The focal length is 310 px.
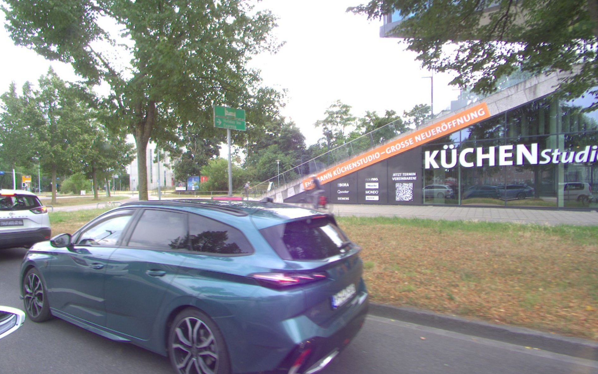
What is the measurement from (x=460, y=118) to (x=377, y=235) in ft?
36.7

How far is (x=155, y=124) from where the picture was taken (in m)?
9.38

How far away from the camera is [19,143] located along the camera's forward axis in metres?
14.2

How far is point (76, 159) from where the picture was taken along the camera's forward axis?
103 ft

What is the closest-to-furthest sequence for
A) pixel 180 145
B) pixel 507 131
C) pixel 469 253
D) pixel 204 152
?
pixel 469 253, pixel 180 145, pixel 507 131, pixel 204 152

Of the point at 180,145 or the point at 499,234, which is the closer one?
the point at 499,234

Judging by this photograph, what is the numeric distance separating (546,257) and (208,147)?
6057 centimetres

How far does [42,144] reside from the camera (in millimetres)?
25546

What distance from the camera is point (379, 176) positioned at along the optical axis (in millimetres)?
19066

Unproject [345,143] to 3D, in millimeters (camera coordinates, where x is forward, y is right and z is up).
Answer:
(49525, 7412, 6766)

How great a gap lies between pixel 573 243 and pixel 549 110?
876 inches

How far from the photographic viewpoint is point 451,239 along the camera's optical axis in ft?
25.9

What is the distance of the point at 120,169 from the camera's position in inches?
1815

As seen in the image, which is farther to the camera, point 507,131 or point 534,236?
point 507,131

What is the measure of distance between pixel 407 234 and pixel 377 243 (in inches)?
63.2

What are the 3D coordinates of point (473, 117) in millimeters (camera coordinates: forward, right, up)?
(16141, 9076, 3446)

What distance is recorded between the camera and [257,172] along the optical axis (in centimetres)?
5369

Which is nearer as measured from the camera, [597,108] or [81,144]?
[597,108]

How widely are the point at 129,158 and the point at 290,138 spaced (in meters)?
25.1

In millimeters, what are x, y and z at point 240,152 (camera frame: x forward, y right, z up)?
(79686, -14944, 8545)

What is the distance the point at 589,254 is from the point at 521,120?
21079mm

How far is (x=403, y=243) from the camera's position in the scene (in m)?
7.50

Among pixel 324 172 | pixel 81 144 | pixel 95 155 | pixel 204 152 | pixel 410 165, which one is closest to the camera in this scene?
pixel 410 165
